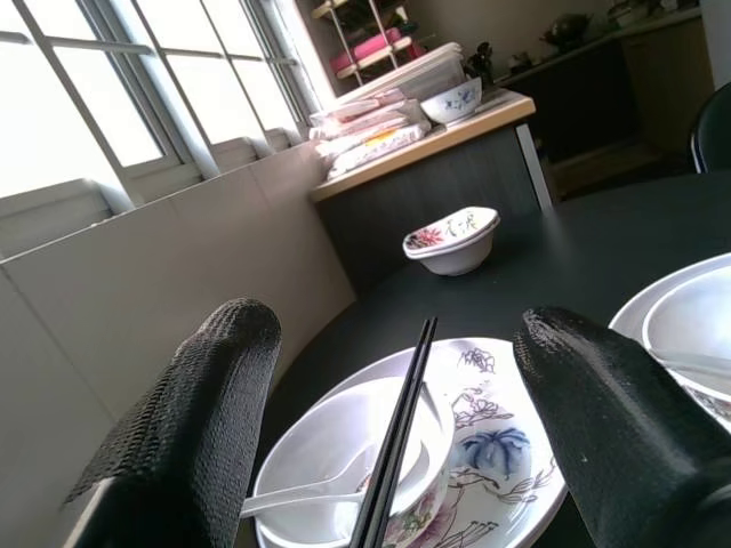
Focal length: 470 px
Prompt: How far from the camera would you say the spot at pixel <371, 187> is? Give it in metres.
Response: 0.819 metres

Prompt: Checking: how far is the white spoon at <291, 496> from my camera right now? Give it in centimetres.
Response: 28.4 centimetres

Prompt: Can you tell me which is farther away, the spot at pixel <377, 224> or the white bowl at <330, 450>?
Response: The spot at pixel <377, 224>

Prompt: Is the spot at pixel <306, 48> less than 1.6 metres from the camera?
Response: Yes

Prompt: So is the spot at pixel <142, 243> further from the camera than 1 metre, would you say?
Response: No

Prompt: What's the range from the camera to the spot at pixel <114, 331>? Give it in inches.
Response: 15.0 inches

